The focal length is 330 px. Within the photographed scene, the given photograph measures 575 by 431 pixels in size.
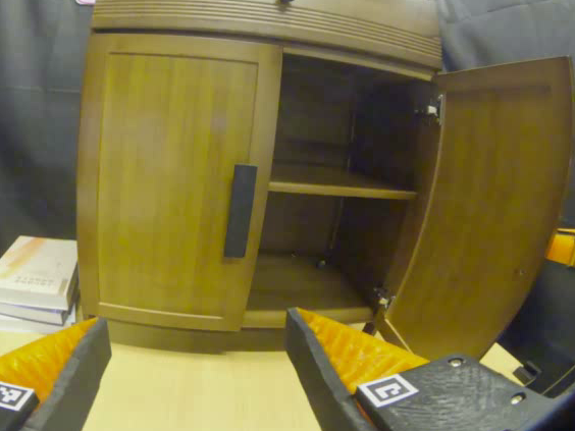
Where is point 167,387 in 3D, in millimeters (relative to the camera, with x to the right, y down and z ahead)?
(-179, 361, 482)

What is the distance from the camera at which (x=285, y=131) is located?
0.813 m

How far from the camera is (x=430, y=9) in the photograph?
1.473ft

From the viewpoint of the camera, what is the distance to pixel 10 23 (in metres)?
0.580

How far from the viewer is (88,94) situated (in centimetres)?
36.9

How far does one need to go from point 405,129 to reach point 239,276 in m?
0.441

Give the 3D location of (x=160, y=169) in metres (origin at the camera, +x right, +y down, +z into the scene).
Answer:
(-0.181, -0.073, 0.436)

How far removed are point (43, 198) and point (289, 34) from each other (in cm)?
90.9

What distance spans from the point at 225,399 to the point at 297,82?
81.5 cm

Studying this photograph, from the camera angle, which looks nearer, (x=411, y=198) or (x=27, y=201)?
(x=411, y=198)

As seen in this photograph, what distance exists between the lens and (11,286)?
0.437m

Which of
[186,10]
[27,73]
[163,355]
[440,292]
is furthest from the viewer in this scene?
[27,73]

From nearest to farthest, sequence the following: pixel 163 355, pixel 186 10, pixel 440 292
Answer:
1. pixel 186 10
2. pixel 440 292
3. pixel 163 355

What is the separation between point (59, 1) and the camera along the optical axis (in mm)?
653

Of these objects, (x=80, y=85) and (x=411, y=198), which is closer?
(x=411, y=198)

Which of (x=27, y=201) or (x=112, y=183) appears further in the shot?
(x=27, y=201)

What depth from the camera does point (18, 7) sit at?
57.6 cm

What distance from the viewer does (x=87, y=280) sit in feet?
1.553

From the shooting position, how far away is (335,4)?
1.357 feet

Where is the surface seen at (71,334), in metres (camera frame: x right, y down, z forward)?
(-0.090, 0.067, 0.116)

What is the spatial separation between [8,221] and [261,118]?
92.2cm

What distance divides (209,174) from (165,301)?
26.3 cm

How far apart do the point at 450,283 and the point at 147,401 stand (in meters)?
0.522
